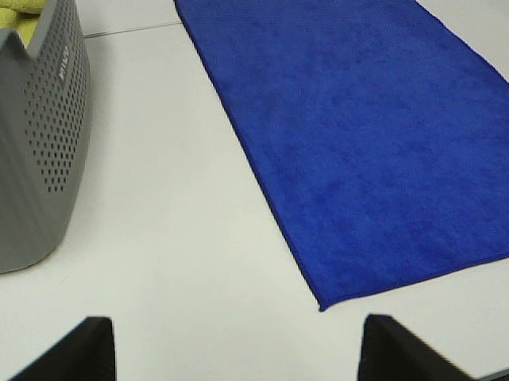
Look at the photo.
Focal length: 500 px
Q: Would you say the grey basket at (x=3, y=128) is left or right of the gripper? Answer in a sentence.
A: Relative to the end effector, the grey basket at (x=3, y=128) falls on the left.
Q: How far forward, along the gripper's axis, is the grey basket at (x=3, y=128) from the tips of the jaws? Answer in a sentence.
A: Looking down the gripper's axis, the fingertips are behind the grey basket at (x=3, y=128) by 24.5 centimeters.
